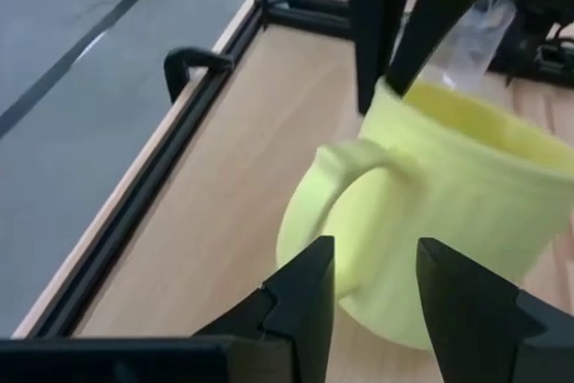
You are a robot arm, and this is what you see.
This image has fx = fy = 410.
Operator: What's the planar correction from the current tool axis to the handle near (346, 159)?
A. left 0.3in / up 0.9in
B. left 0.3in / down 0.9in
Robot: A. left 0.3in / up 0.9in
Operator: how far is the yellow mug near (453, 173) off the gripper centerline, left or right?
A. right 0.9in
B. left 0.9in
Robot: A. right 0.9in
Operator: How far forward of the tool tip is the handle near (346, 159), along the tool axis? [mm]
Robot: 12mm
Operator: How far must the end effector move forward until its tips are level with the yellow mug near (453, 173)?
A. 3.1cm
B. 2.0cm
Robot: B. 2.0cm
